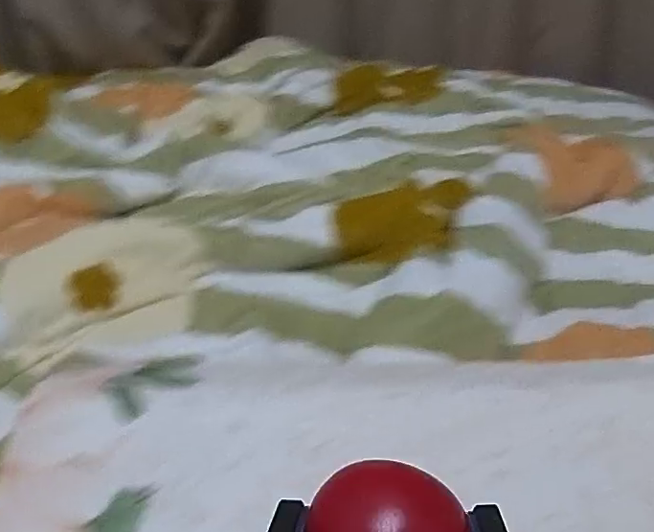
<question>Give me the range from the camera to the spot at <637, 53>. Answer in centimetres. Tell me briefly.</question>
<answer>Around 129.5 cm.</answer>
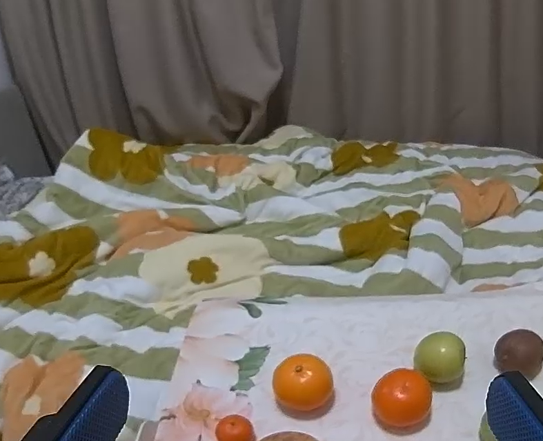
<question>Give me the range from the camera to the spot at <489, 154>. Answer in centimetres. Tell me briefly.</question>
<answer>Around 132.5 cm.</answer>
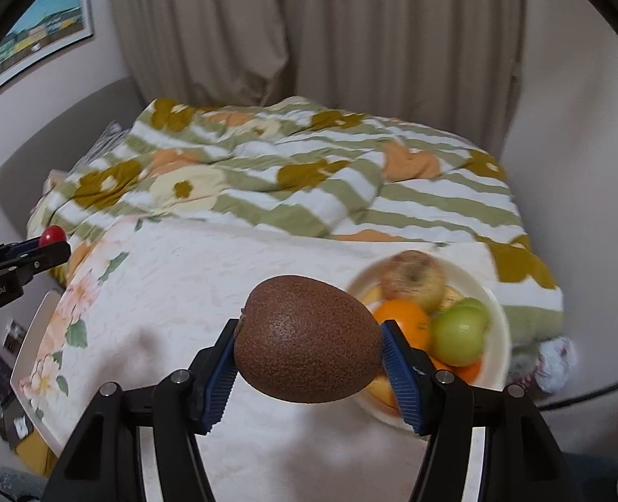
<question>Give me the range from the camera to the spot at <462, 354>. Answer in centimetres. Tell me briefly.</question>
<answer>Around 17.5 cm.</answer>
